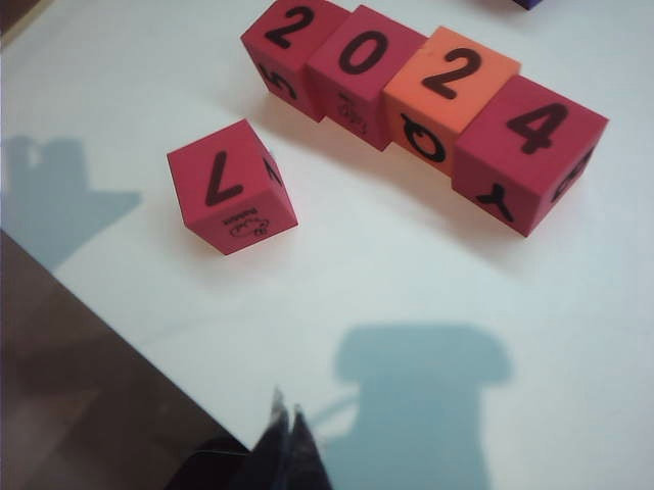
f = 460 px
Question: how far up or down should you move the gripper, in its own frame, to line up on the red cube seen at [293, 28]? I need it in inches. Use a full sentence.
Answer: The gripper's vertical error to the red cube seen at [293, 28], expressed in its own frame, is 1.8 in up.

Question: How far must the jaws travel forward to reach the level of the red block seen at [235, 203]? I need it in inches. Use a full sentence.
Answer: The approach depth from the fingertips to the red block seen at [235, 203] is about 6.2 in.

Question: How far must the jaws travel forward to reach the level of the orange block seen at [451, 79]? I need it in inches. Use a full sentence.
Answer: The approach depth from the fingertips to the orange block seen at [451, 79] is about 7.5 in.

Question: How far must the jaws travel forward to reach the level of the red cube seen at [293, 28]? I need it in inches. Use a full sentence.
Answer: The approach depth from the fingertips to the red cube seen at [293, 28] is about 9.6 in.

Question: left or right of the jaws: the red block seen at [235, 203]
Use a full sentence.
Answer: To center on the red block seen at [235, 203], the arm must translate left.

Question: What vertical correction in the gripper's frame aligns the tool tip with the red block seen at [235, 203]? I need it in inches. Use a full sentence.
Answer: The TCP, moving up or down in the gripper's own frame to center on the red block seen at [235, 203], needs to go 1.1 in down.

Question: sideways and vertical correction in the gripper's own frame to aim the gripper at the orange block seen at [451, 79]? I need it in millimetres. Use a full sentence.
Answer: Aligning the claw with the orange block seen at [451, 79] in the gripper frame takes 66 mm to the right and 28 mm up.

